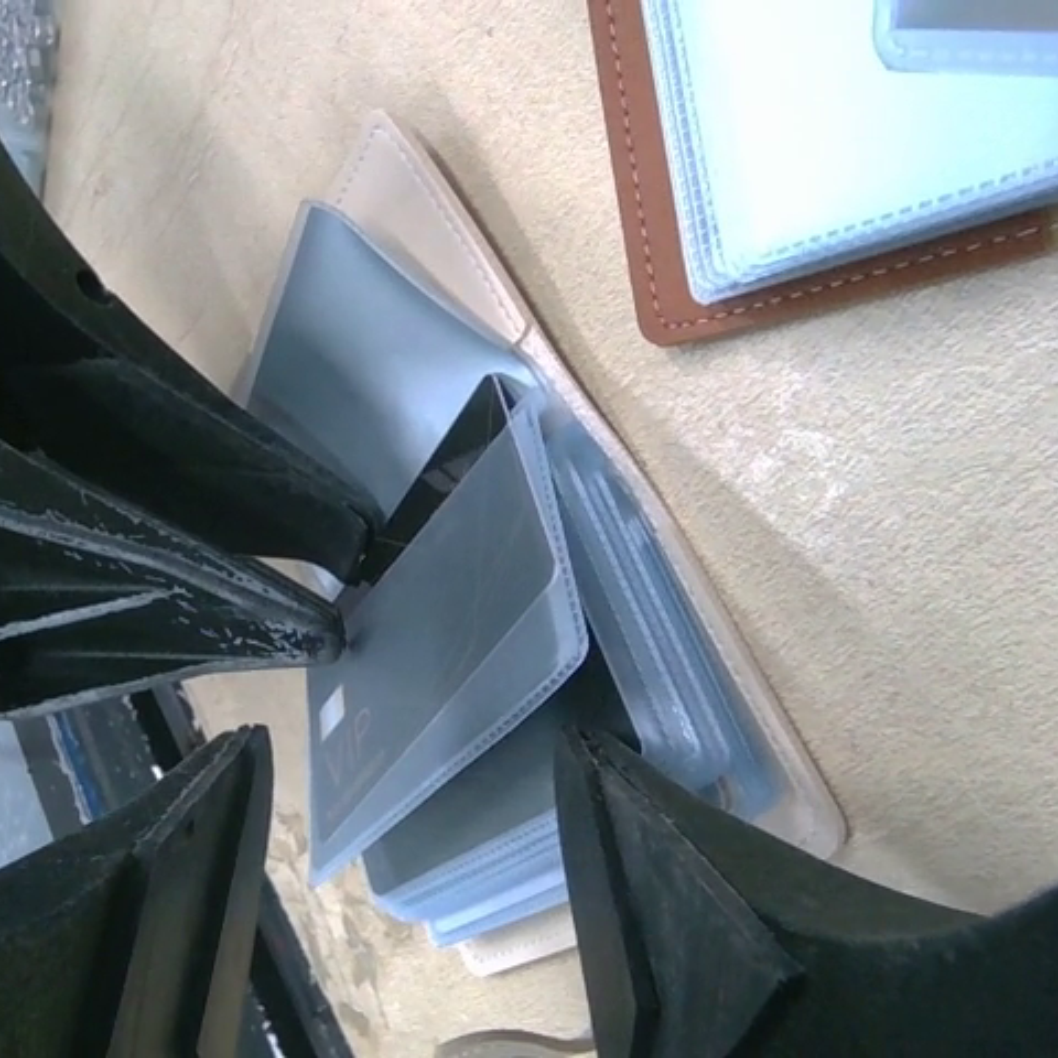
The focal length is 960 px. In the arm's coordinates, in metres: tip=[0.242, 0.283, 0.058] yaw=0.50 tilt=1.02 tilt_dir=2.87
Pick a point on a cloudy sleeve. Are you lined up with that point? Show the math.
Cloudy sleeve: at (468, 598)
Spot straight below the gripper: (484, 753)
Offset right in the image ≈ -0.013 m
Offset up in the image ≈ 0.023 m
Image right, in the arm's axes = (cos(yaw), sin(yaw)) = (cos(0.50), sin(0.50)) = (0.878, 0.479)
Image up, in the arm's axes = (-sin(yaw), cos(yaw)) = (-0.479, 0.878)
Move = offset right × image right + offset up × image up = -0.013 × (0.878, 0.479) + 0.023 × (-0.479, 0.878) = (-0.022, 0.014) m
Goal = tip + move = (0.242, 0.283) + (-0.022, 0.014) = (0.220, 0.297) m
Length of the move = √((-0.022)² + 0.014²) = 0.026 m
Lined up (within 0.02 m)? 0.026 ≥ 0.02, so no
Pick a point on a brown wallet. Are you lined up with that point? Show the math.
Brown wallet: at (644, 245)
Spot straight below the gripper: (484, 753)
Offset right in the image ≈ 0.013 m
Offset up in the image ≈ 0.083 m
Image right, in the arm's axes = (cos(yaw), sin(yaw)) = (cos(0.50), sin(0.50)) = (0.878, 0.479)
Image up, in the arm's axes = (-sin(yaw), cos(yaw)) = (-0.479, 0.878)
Move = offset right × image right + offset up × image up = 0.013 × (0.878, 0.479) + 0.083 × (-0.479, 0.878) = (-0.028, 0.079) m
Goal = tip + move = (0.242, 0.283) + (-0.028, 0.079) = (0.214, 0.362) m
Length of the move = √((-0.028)² + 0.079²) = 0.084 m
Lined up (within 0.02 m)? 0.084 ≥ 0.02, so no
